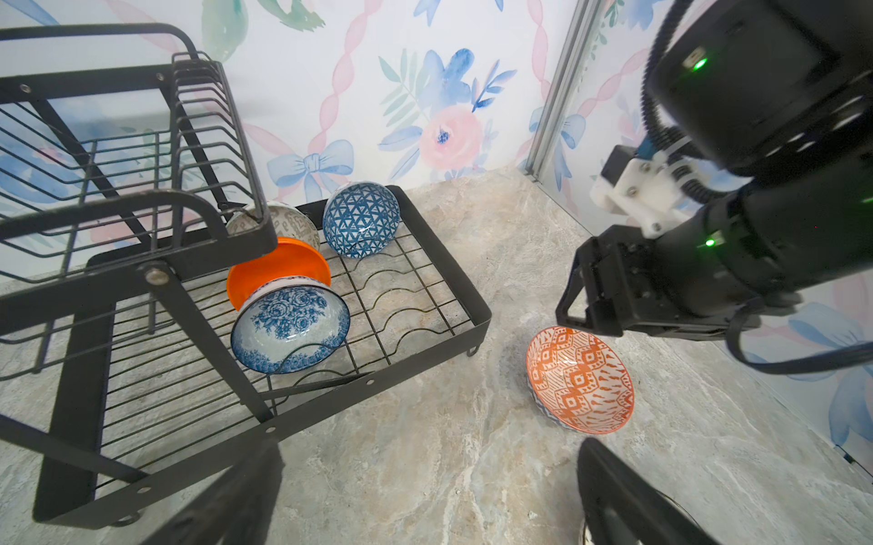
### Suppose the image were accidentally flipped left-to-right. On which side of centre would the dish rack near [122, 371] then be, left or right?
right

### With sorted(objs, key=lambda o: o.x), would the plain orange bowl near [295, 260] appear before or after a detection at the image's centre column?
before

